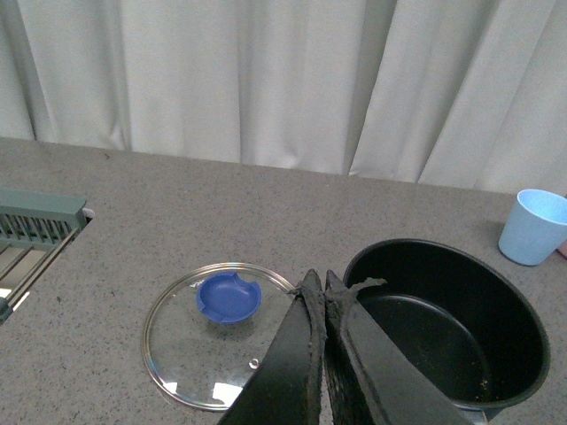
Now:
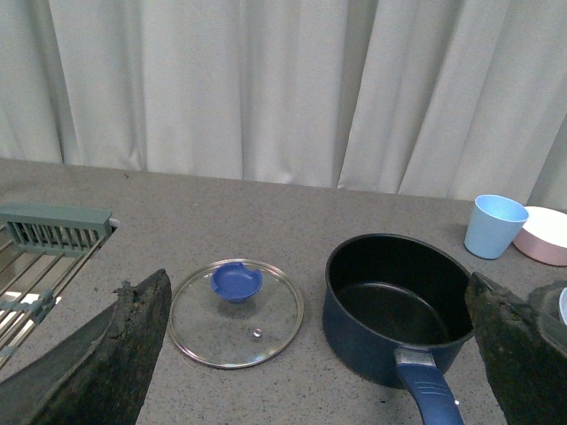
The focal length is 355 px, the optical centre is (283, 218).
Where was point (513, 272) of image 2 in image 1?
[557, 282]
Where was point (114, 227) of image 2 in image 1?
[89, 219]
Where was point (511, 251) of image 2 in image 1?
[555, 257]
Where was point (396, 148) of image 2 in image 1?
[419, 130]
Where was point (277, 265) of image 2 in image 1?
[280, 270]
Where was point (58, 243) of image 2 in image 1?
[25, 235]
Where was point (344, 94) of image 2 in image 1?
[362, 64]
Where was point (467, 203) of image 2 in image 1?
[497, 195]
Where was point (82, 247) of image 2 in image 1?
[53, 239]
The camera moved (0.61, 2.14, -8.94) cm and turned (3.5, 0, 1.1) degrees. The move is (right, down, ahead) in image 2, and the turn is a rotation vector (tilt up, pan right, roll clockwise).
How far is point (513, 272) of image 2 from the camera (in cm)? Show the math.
Match in image 1: (557, 282)
Lens distortion: small
Corrected for the turn = (557, 282) rotated by (-3.5, 0, -1.1) degrees = (562, 299)
Shift in x = 562 - 513 = 49 px
Pixels from centre = 562 - 283 = 279 px
Depth = (focal length * move right - pixels from centre * move ahead) / shift = (355 * 0.61 - 279 * (-8.94)) / 49 = (216.55 - (-2494.26)) / 49 = 2710.81 / 49 = 55.3 cm
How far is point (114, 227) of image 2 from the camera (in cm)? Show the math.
Match in image 1: (89, 219)
Lens distortion: small
Corrected for the turn = (89, 219) rotated by (-3.5, 0, -1.1) degrees = (89, 244)
Shift in x = 89 - 114 = -25 px
Pixels from centre = 89 - 283 = -194 px
Depth = (focal length * move right - pixels from centre * move ahead) / shift = (355 * 0.61 - (-194) * (-8.94)) / (-25) = (216.55 - 1734.36) / (-25) = -1517.81 / (-25) = 60.7 cm
